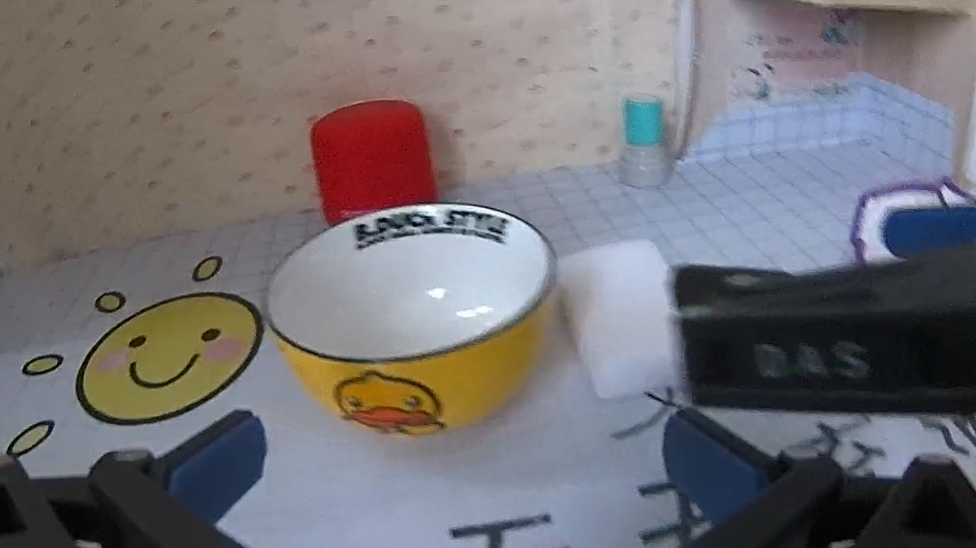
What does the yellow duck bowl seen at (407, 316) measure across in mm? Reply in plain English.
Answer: About 106 millimetres.
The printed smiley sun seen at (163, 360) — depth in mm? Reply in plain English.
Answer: Around 316 millimetres.
